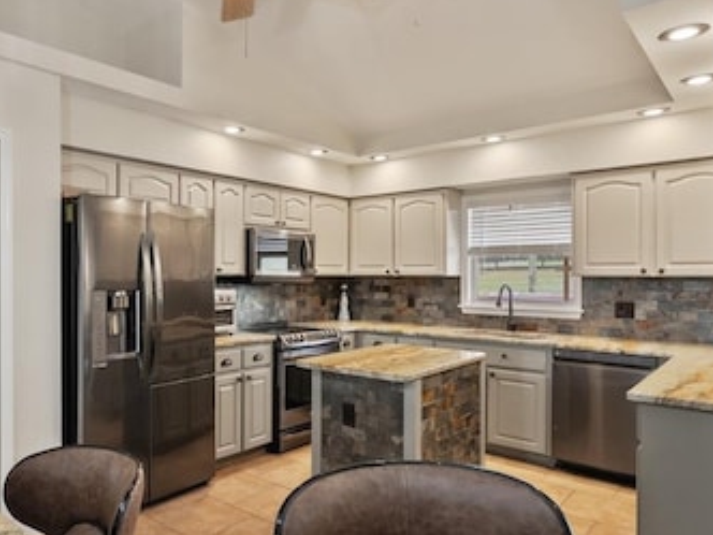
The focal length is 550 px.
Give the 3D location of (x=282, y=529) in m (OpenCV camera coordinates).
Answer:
(-0.15, 0.49, 1.02)

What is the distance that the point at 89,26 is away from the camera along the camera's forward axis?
3122 mm

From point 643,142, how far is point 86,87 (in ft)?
11.5

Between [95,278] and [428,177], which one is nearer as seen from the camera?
[95,278]

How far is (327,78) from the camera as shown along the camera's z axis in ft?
14.1

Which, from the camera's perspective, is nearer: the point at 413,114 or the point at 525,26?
the point at 525,26

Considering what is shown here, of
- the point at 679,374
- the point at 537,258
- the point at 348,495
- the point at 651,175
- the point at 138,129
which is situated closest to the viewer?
the point at 348,495

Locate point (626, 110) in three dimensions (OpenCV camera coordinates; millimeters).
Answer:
(1648, -981, 3749)

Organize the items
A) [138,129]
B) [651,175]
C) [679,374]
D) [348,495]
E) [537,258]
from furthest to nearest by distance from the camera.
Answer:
[537,258], [651,175], [138,129], [679,374], [348,495]

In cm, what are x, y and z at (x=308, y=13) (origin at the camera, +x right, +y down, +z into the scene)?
(-35, -167, 367)

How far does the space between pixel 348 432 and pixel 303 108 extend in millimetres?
2609

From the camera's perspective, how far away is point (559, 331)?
4521 millimetres

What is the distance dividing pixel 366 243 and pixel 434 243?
672 millimetres

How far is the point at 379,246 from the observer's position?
511 cm

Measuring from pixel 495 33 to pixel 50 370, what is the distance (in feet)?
10.8

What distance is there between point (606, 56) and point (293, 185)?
7.64 feet

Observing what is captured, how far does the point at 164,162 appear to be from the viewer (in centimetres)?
350

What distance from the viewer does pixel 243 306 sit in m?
4.54

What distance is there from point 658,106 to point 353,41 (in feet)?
6.41

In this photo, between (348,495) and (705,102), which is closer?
(348,495)

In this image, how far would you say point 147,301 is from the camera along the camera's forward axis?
118 inches

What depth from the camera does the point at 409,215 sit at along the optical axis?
16.3ft

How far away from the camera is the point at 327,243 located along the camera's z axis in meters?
5.01
